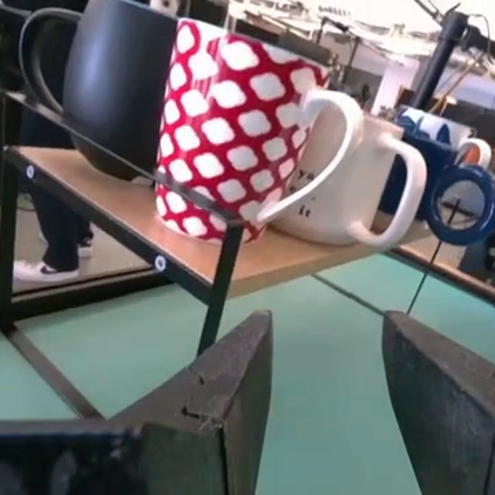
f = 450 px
Q1. How far am I from the handle @ (x=384, y=239), measured at the fingertips, in cm? Just the number.
A1. 17.9

Q2. how much the gripper must go left-right, up-down and front-back for touching the mug @ (x=246, y=96), in cm? Just the number. Use signs: + is right and up and forward.
A2. -3.0, 5.3, 12.3

